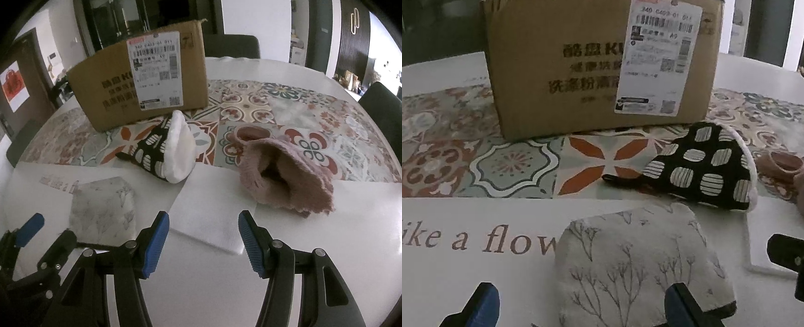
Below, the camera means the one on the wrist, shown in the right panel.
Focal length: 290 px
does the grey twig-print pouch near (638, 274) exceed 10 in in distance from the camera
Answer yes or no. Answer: No.
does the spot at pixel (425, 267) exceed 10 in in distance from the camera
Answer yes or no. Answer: No.
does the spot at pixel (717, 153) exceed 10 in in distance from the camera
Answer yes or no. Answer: No.
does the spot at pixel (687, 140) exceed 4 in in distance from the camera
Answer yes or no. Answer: Yes.
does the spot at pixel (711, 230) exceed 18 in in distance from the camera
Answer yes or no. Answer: No.
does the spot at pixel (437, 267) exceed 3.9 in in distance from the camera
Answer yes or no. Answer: Yes.
